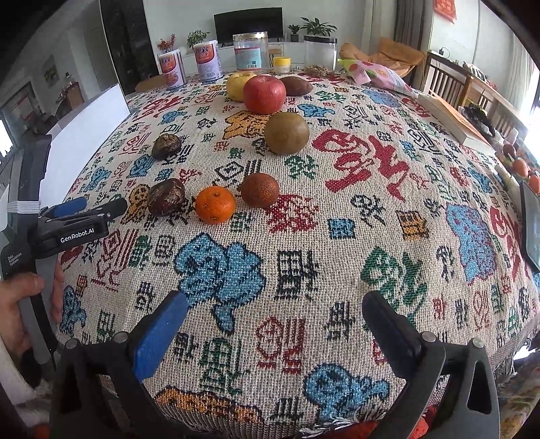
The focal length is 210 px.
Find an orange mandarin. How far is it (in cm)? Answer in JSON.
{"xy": [215, 204], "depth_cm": 15.6}
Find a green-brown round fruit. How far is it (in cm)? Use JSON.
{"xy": [286, 133], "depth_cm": 19.2}
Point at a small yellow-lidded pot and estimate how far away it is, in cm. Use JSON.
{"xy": [281, 65], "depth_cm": 40.1}
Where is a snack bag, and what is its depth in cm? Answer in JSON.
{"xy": [375, 75], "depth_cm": 34.7}
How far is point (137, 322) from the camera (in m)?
0.126
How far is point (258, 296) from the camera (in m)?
0.138
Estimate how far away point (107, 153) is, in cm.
27.4
